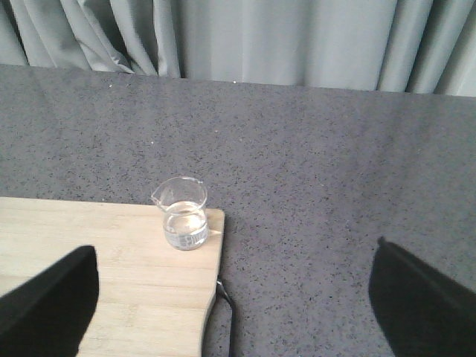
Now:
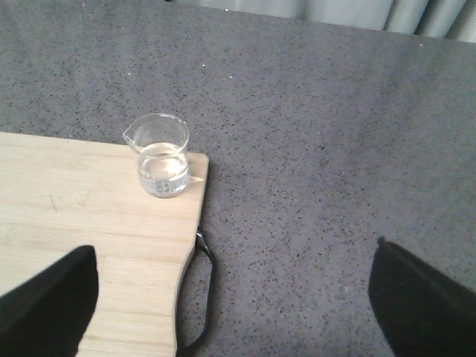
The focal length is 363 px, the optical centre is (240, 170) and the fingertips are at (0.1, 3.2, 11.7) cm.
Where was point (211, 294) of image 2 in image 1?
[232, 338]
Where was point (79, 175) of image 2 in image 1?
[113, 233]
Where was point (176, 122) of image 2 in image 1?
[196, 183]
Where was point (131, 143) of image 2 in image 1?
[158, 203]
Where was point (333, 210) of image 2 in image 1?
[340, 255]
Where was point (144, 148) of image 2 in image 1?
[169, 207]
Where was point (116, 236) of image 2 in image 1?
[146, 286]
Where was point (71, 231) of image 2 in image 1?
[107, 284]
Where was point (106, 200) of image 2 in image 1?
[137, 254]
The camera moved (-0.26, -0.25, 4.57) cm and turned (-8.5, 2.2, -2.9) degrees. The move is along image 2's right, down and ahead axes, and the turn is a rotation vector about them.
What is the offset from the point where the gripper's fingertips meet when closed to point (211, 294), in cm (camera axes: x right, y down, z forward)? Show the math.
Same point in image 1: (232, 338)
Lens distortion: small, but the point shifts too little to triangulate reliably
Depth ≈ 28.4 cm
Right of the camera = (x - centre x) * depth / focal length = (211 - 240) * 28.4 / 363 = -2.3 cm
Down from the camera = (y - centre y) * depth / focal length = (294 - 170) * 28.4 / 363 = 9.7 cm
Offset = (right, down, depth) - fingertips = (-2.3, 9.7, 28.4) - (0.1, 3.2, 11.7) = (-2.4, 6.5, 16.7) cm
Between the fingers? no
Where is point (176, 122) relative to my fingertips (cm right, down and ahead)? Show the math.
Same point in image 1: (196, 183)
Lens distortion: small
Without the rotation = (196, 183) rotated by (8.5, -2.2, 2.9) degrees = (182, 126)
Shift in x = 182 - 176 = 6 px, too small to triangulate
Depth ≈ 30.1 cm
Right of the camera = (x - centre x) * depth / focal length = (176 - 240) * 30.1 / 363 = -5.3 cm
Down from the camera = (y - centre y) * depth / focal length = (122 - 170) * 30.1 / 363 = -4.0 cm
Offset = (right, down, depth) - fingertips = (-5.3, -4.0, 30.1) - (0.1, 3.2, 11.7) = (-5.4, -7.2, 18.4) cm
Between the fingers? no
